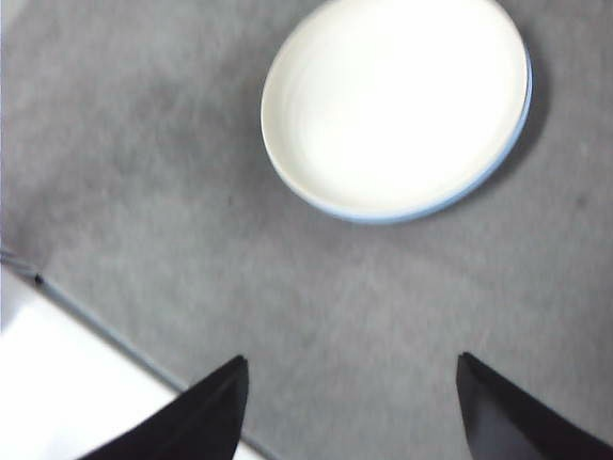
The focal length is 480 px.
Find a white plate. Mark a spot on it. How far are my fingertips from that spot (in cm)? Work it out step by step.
Where the fingertips would meet: at (354, 370), depth ≈ 12.3 cm
White plate: at (395, 100), depth ≈ 38.6 cm
Ahead = object depth - fingertip depth = 38.6 - 12.3 = 26.3 cm
Right of the fingertips ≈ 3.5 cm
Down from the fingertips ≈ -15.3 cm
Straight-line distance = sqrt(ahead^2 + right^2 + down^2) = sqrt(26.3^2 + 3.5^2 + (-15.3)^2) = 30.6 cm
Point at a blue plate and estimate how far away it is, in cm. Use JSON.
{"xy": [511, 145], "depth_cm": 32.3}
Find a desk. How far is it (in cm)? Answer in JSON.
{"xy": [354, 308], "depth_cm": 35.3}
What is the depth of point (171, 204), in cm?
44.6
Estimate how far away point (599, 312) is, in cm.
29.5
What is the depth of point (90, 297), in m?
0.45
